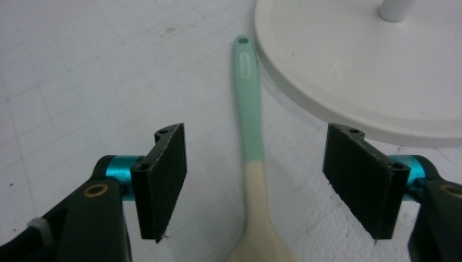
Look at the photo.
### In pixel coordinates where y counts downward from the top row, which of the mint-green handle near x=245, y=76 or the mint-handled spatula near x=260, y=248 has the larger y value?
the mint-handled spatula

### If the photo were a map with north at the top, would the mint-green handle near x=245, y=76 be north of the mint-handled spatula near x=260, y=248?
yes

